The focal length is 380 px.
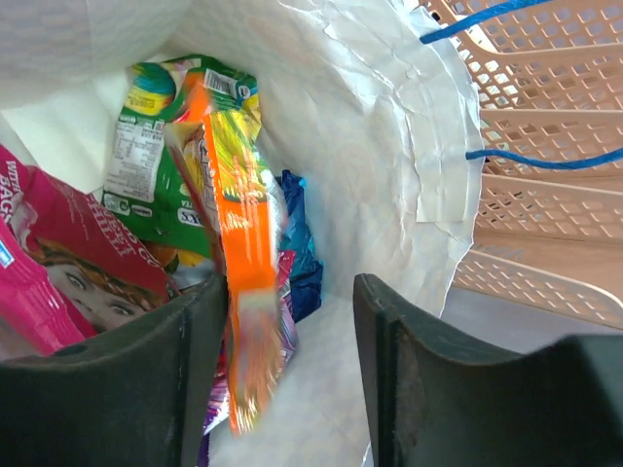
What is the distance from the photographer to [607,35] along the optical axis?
0.431 meters

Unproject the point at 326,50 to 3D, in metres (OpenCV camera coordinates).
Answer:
(0.008, -0.111, 0.225)

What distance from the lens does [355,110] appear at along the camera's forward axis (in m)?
0.277

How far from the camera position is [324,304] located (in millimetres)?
346

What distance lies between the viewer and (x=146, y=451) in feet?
0.243

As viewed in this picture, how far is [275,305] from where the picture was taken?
148 mm

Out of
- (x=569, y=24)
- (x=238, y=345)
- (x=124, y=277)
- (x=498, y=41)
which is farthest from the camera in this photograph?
(x=498, y=41)

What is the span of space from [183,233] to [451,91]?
240mm

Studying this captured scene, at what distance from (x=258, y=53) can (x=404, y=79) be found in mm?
111

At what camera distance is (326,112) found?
299mm

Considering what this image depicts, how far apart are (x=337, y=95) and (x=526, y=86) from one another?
0.310m

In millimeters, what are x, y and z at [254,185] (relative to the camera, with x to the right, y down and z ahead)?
(-18, -16, 119)

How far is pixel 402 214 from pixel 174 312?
0.201m

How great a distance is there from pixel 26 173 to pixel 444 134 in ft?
0.753

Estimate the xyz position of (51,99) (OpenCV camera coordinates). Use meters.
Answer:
(-0.223, -0.117, 0.323)

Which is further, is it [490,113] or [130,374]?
[490,113]

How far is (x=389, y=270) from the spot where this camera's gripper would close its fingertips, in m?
0.137

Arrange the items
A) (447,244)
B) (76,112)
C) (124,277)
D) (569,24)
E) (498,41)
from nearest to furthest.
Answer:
(447,244) → (124,277) → (76,112) → (569,24) → (498,41)

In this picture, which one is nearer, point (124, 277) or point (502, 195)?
point (124, 277)

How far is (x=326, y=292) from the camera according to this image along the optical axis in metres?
0.357

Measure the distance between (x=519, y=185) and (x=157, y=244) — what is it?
33.6cm

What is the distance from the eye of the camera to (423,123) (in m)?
0.241

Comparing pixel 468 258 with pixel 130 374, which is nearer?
pixel 130 374

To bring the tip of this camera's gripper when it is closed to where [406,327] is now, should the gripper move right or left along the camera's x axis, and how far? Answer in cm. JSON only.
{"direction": "right", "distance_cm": 3.0}

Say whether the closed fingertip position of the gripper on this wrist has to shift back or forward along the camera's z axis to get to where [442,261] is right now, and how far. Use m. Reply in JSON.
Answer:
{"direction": "forward", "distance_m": 0.076}

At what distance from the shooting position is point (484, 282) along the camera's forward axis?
1.310 feet

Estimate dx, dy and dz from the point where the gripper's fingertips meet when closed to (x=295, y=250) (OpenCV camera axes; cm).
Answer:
(-0.7, -0.5, 20.1)
